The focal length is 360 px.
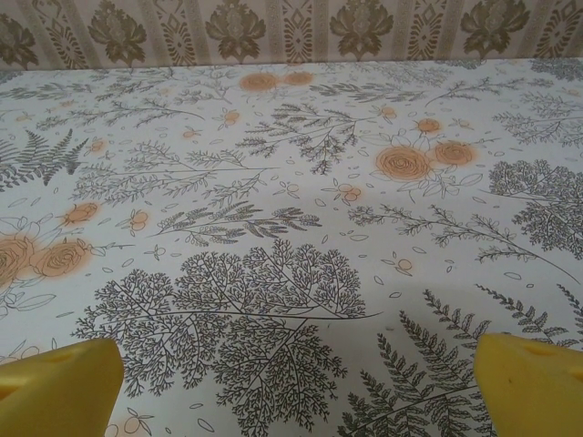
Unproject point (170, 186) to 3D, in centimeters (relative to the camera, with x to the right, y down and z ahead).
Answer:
(-9.2, -2.4, 26.4)

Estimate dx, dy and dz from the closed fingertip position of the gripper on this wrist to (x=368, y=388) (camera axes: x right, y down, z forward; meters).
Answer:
(0.033, 0.042, 0.069)

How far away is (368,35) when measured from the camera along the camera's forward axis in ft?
1.31

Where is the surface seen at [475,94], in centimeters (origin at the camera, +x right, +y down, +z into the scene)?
(16.9, -11.5, 32.7)

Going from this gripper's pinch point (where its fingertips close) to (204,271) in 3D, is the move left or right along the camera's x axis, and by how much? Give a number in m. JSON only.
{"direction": "left", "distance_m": 0.054}

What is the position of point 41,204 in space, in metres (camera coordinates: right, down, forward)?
(-0.185, -0.010, 0.258)

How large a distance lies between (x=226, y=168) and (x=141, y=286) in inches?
4.30

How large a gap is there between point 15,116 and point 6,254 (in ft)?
0.62

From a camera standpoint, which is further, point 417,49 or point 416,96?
point 417,49

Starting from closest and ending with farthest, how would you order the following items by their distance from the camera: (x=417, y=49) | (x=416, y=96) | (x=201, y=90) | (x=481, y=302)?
(x=481, y=302)
(x=416, y=96)
(x=201, y=90)
(x=417, y=49)

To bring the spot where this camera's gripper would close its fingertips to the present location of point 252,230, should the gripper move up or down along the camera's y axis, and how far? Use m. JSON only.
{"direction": "up", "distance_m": 0.028}

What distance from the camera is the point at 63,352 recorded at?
0.270 feet

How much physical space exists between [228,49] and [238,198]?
0.841ft

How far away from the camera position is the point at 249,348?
7.01 inches

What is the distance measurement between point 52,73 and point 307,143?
1.083 feet

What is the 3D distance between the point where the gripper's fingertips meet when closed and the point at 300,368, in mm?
85

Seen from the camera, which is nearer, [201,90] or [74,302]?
[74,302]

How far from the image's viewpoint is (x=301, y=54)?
41.9cm

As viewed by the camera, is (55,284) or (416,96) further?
(416,96)

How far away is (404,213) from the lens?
233mm

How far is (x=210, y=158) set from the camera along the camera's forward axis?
0.28 meters

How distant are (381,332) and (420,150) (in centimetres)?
15.6

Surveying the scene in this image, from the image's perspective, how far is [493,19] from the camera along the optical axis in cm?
37.8

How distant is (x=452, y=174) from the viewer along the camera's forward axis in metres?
0.26

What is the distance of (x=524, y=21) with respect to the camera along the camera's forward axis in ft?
1.24

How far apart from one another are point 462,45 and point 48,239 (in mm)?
445

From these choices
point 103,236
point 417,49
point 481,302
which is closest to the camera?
point 481,302
